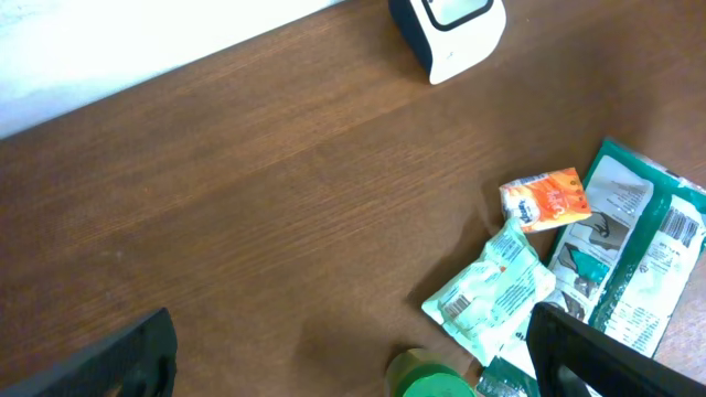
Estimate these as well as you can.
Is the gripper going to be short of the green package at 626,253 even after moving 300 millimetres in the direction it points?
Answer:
No
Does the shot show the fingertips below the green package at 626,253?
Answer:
Yes.
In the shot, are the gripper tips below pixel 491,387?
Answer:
No.
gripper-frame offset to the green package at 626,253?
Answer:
Go 279 millimetres right, 137 millimetres down and 233 millimetres forward.
